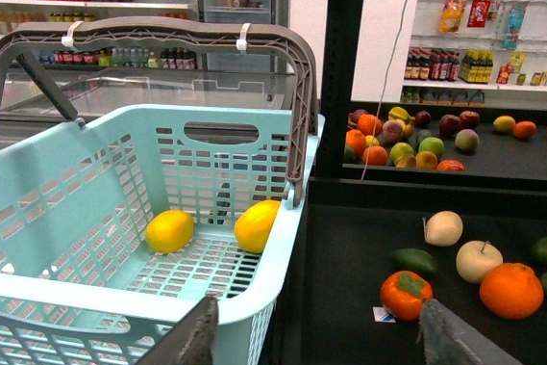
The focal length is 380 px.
How much does the wrist need to advance for the fingertips to be even with the turquoise basket at x=76, y=297, in cm? Use a full sentence.
The forward distance from the fingertips along the tool axis to the turquoise basket at x=76, y=297 is 7.9cm.
Left or right of the gripper: the turquoise basket at x=76, y=297? Use a full sentence.
The turquoise basket at x=76, y=297 lies to the gripper's left.
